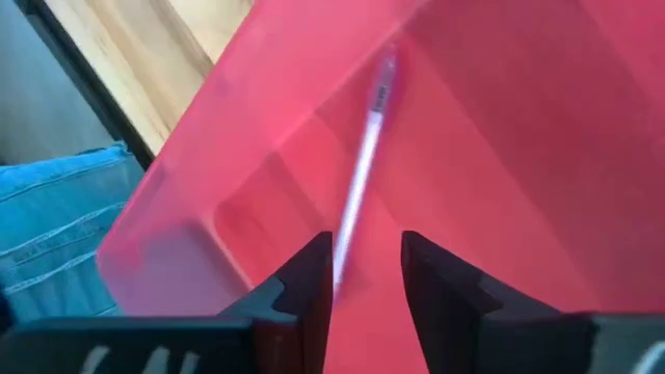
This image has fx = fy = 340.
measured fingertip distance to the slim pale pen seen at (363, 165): 1.9 inches
